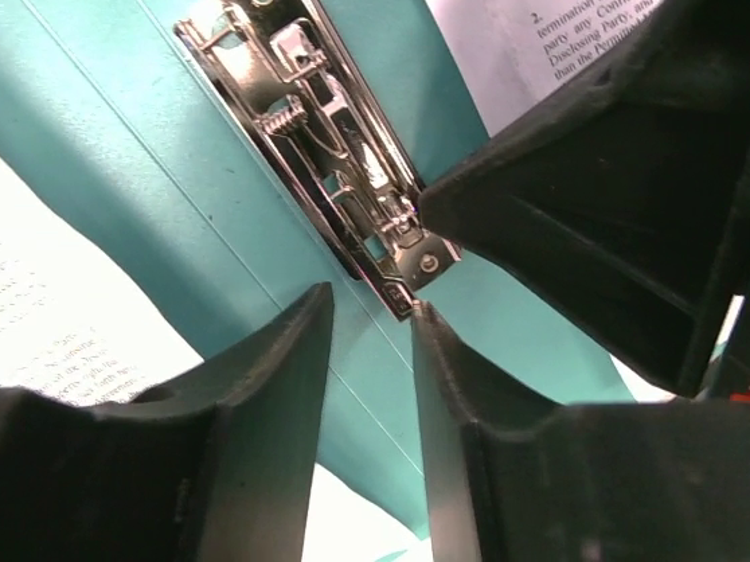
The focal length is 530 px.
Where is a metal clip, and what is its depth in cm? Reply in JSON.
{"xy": [265, 45], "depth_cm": 12.8}
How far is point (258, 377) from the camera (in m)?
0.090
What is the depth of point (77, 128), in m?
0.128
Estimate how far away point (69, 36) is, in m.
0.120
